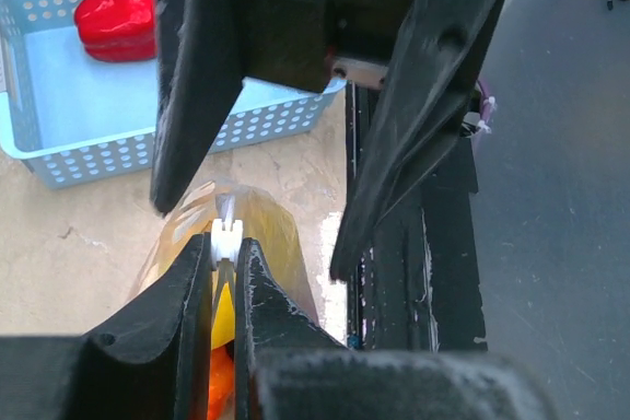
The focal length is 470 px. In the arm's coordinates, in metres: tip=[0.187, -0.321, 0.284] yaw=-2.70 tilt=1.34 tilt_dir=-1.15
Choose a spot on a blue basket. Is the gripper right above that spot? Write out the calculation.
Blue basket: at (76, 104)
Going straight down, the gripper lands at: (214, 359)
Offset right in the image ≈ -0.149 m
Offset up in the image ≈ 0.235 m
Image right, in the arm's axes = (cos(yaw), sin(yaw)) = (cos(-2.70), sin(-2.70)) = (-0.904, -0.427)
Image up, in the arm's axes = (-sin(yaw), cos(yaw)) = (0.427, -0.904)
Move = offset right * image right + offset up * image up = -0.149 * (-0.904, -0.427) + 0.235 * (0.427, -0.904) = (0.235, -0.149) m
New position = tip + move = (0.187, -0.321) + (0.235, -0.149) = (0.422, -0.470) m
Distance to move = sqrt(0.235^2 + (-0.149)^2) = 0.278 m
Lined up (within 0.02 m)? 0.278 >= 0.02, so no
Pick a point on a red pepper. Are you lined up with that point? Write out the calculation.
Red pepper: at (114, 14)
Going straight down, the gripper lands at: (214, 359)
Offset right in the image ≈ -0.111 m
Offset up in the image ≈ 0.304 m
Image right, in the arm's axes = (cos(yaw), sin(yaw)) = (cos(-2.70), sin(-2.70)) = (-0.904, -0.427)
Image up, in the arm's axes = (-sin(yaw), cos(yaw)) = (0.427, -0.904)
Move = offset right * image right + offset up * image up = -0.111 * (-0.904, -0.427) + 0.304 * (0.427, -0.904) = (0.230, -0.227) m
New position = tip + move = (0.187, -0.321) + (0.230, -0.227) = (0.417, -0.548) m
Distance to move = sqrt(0.230^2 + (-0.227)^2) = 0.323 m
Lined up (within 0.02 m)? 0.323 >= 0.02, so no
